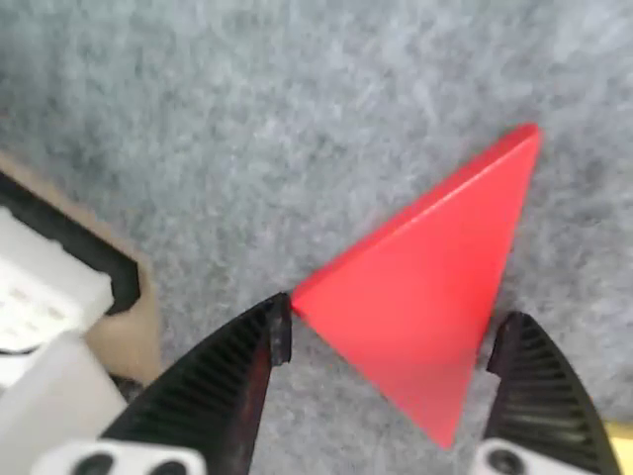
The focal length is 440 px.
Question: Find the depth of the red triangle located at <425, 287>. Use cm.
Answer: 10.7 cm or so.

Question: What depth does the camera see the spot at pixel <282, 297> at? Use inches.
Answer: I'd say 4.6 in.

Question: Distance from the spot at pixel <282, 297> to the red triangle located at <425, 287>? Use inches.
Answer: The distance is about 1.4 in.

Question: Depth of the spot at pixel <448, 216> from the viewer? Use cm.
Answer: It's roughly 9.7 cm from the lens.

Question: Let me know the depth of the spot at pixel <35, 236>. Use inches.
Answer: About 4.6 in.

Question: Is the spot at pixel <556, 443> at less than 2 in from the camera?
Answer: no

